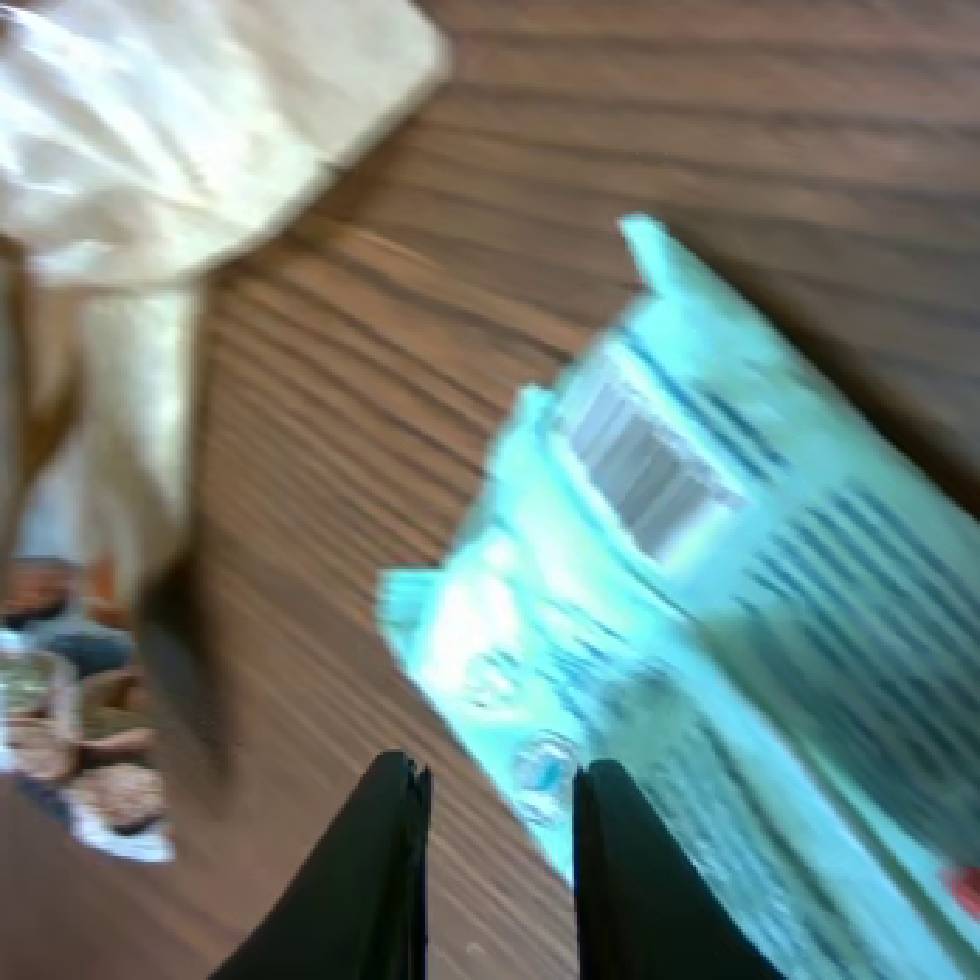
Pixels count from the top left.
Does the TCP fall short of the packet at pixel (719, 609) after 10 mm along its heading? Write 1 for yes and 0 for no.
1

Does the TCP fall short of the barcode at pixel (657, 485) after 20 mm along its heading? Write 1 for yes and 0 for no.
1

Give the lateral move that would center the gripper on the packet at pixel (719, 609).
The off-center distance of the packet at pixel (719, 609) from the gripper centerline is 0.9 in right.

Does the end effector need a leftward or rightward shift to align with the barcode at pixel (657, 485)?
To grasp the barcode at pixel (657, 485), the jaws have to slide right.

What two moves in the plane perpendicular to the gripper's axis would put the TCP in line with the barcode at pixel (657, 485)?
Aligning the claw with the barcode at pixel (657, 485) in the gripper's own frame takes 0.7 in right and 0.8 in up.

